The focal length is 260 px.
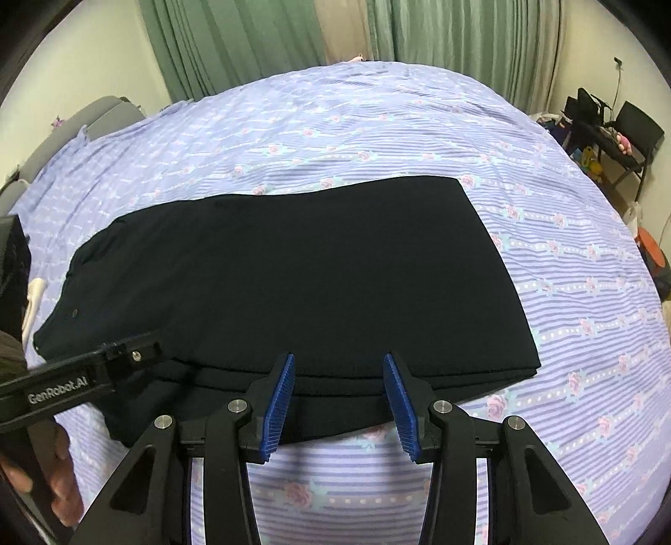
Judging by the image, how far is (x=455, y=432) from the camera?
0.06 m

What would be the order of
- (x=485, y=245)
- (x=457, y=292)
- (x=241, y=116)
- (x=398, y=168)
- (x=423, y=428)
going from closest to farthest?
1. (x=423, y=428)
2. (x=457, y=292)
3. (x=485, y=245)
4. (x=398, y=168)
5. (x=241, y=116)

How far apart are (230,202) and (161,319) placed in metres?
0.16

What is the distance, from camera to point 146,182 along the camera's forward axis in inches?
14.74

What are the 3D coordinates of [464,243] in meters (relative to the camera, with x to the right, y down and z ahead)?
(0.113, -0.040, 0.214)

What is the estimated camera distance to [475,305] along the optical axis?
0.18 meters

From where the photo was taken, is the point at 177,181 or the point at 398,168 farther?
the point at 177,181

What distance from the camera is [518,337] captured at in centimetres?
16.3

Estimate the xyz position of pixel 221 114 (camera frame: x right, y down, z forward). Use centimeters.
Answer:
(-30.7, -45.3, 51.1)

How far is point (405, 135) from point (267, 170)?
0.21 metres

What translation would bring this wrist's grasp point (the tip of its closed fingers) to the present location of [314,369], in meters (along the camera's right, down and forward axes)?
(-0.017, 0.018, 0.037)

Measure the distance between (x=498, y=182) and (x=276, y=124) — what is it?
0.38 metres

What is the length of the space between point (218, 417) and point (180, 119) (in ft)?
3.44

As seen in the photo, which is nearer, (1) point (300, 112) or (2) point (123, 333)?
(2) point (123, 333)

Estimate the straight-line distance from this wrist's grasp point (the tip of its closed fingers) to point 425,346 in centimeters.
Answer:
7.1

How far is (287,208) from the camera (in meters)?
0.26

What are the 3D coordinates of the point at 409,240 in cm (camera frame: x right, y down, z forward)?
(6.2, -4.2, 22.0)

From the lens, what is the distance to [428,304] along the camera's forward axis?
0.609ft

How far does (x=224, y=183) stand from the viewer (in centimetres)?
30.8

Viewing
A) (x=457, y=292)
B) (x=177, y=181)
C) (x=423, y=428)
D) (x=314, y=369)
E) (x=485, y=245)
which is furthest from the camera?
(x=177, y=181)

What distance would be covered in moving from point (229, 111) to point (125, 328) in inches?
23.34

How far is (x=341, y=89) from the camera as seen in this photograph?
0.51m

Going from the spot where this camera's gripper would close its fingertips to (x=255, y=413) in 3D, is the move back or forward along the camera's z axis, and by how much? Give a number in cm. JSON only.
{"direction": "back", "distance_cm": 5.3}

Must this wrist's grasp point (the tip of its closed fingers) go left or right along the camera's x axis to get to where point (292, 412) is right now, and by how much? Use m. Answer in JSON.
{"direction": "left", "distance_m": 0.031}

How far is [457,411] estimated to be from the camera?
7.3cm

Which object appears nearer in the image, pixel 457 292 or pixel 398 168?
pixel 457 292

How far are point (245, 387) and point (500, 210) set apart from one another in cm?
29.9
